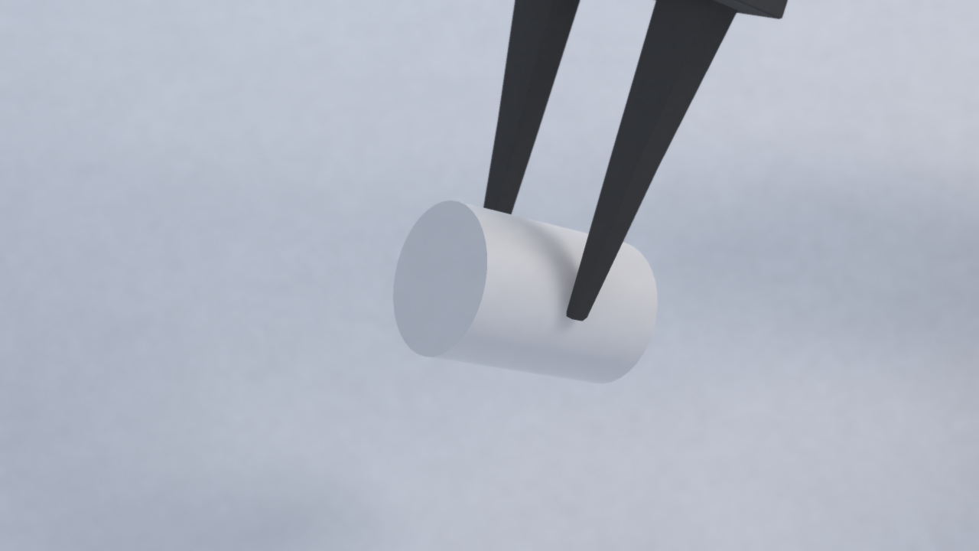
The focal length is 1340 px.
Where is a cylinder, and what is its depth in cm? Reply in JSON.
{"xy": [518, 296], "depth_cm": 39.1}
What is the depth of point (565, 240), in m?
0.411
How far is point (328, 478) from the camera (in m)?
0.506
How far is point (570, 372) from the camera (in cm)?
42.2
